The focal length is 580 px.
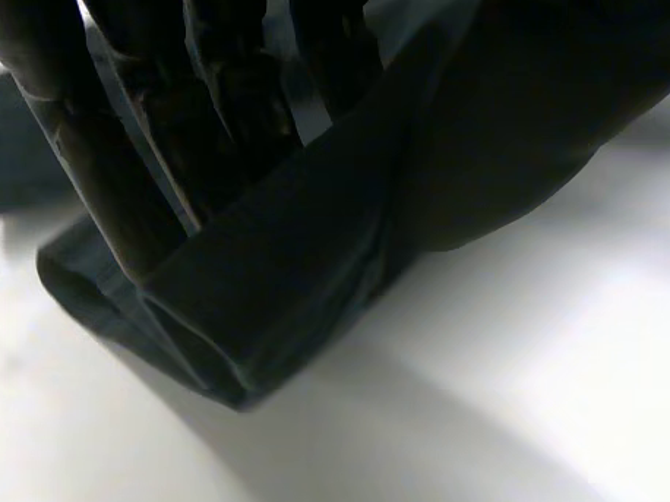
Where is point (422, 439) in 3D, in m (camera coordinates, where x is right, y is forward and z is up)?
(0.049, 0.323, -0.107)

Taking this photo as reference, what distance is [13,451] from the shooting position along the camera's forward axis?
354mm

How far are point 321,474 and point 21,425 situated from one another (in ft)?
0.668

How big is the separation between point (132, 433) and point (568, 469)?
10.05 inches

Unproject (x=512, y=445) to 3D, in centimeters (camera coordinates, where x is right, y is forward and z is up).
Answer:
(9.8, 31.6, -10.7)

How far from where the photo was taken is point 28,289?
41.6 centimetres

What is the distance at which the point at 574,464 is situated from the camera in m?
0.307

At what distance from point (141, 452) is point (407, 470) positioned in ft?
0.530

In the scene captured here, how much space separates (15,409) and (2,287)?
0.101m

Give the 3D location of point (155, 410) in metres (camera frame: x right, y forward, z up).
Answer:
(-0.114, 0.355, -0.101)

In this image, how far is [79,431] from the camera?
1.164ft

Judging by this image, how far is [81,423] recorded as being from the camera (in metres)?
0.357

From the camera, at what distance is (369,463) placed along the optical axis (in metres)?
0.320

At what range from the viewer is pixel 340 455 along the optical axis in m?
0.325

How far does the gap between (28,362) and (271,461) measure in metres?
0.190

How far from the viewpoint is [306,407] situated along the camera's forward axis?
1.122 feet

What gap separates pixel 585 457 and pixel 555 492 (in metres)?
0.026

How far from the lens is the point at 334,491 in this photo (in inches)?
12.40
